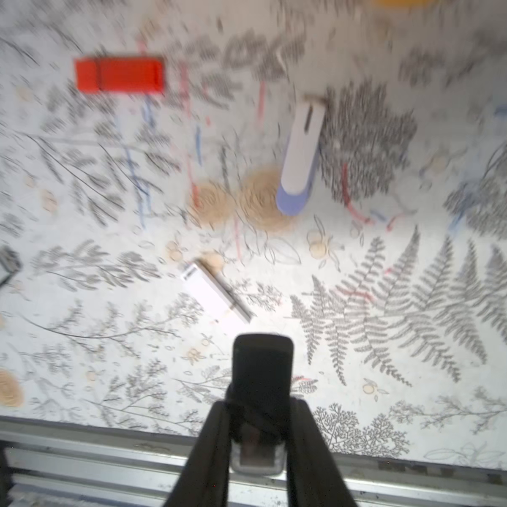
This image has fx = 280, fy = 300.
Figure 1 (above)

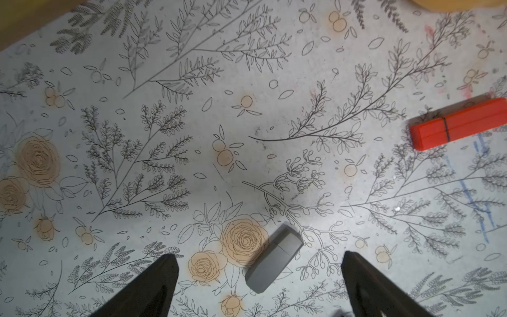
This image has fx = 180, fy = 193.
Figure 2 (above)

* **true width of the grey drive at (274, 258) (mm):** 20
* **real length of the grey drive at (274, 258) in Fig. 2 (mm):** 55
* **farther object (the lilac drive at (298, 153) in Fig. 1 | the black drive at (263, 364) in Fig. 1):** lilac drive
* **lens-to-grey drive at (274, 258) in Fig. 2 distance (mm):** 135
